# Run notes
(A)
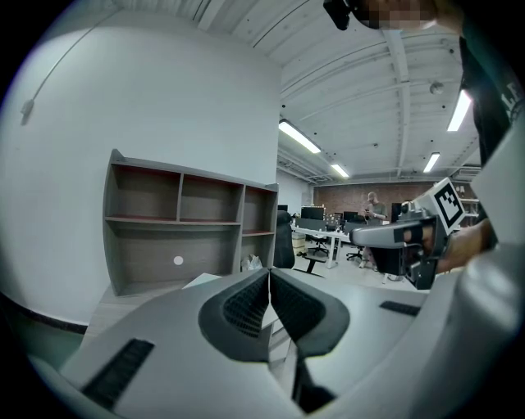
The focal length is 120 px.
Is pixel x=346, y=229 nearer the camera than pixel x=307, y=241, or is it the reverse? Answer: pixel x=346, y=229
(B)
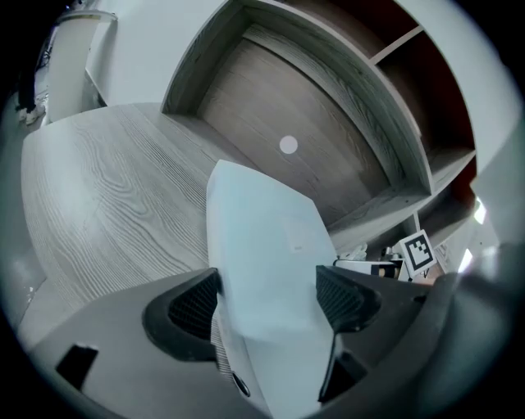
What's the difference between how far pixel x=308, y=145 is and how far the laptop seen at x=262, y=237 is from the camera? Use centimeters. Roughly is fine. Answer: 20 cm
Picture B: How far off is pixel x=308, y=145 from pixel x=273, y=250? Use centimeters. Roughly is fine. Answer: 32 cm
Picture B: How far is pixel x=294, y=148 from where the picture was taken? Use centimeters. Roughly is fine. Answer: 32 cm
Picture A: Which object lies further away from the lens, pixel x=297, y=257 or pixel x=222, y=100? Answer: pixel x=297, y=257
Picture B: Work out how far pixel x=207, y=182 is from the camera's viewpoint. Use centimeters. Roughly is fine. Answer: 21 cm
